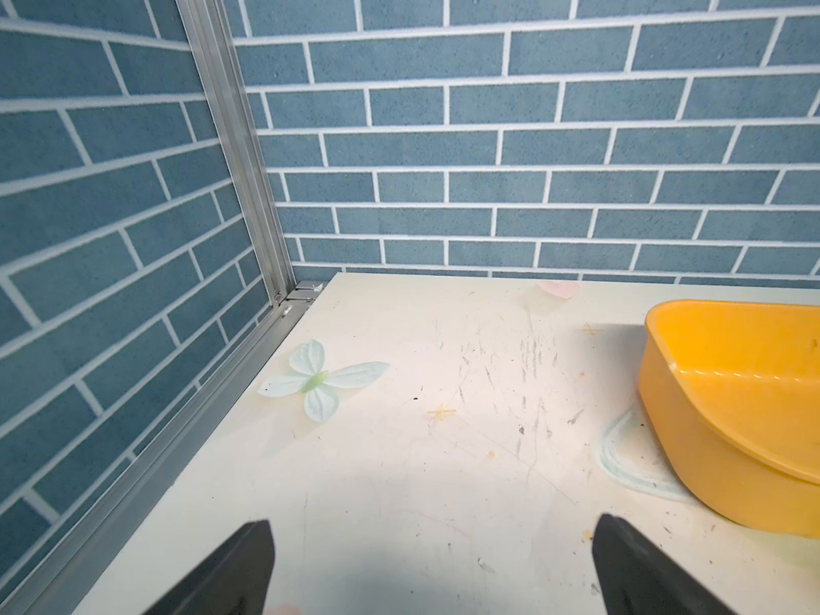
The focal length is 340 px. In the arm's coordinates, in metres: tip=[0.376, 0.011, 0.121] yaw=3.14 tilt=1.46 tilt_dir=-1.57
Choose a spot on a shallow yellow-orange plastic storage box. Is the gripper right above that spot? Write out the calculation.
Shallow yellow-orange plastic storage box: pixel (790, 395)
Where the gripper would land: below the picture
Error right in the picture ≈ 0.301 m
Error up in the picture ≈ 0.160 m
Picture right, in the arm's axes = (cos(yaw), sin(yaw)) = (cos(3.14), sin(3.14)) = (-1.000, 0.002)
Picture up, in the arm's axes = (-sin(yaw), cos(yaw)) = (-0.002, -1.000)
Move = error right · picture right + error up · picture up = 0.301 · (-1.000, 0.002) + 0.160 · (-0.002, -1.000) = (-0.301, -0.159) m
New position = tip + move = (0.376, 0.011) + (-0.301, -0.159) = (0.075, -0.148) m
Length of the move = √((-0.301)² + (-0.159)²) = 0.340 m
Lined up (within 0.02 m)? 0.340 ≥ 0.02, so no
